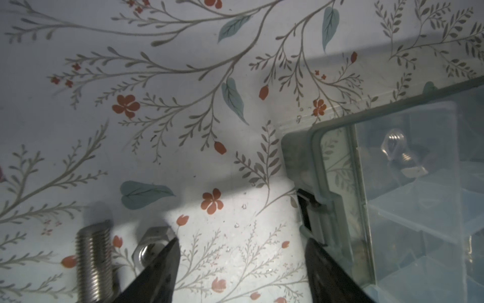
[request] With pixel x growing to the right, is the gripper's x-coordinate larger or smaller than the silver bolt located at x=93, y=262's in the camera image?
[reply] larger
[request] To tow the silver nut located at x=149, y=247 closer to the centre of the photo, which side of it should the rope be tied to, right or left?
[reply] right
[request] Which way, left or right, is the correct direction to pan the camera to centre the silver nut located at x=149, y=247?
[reply] left
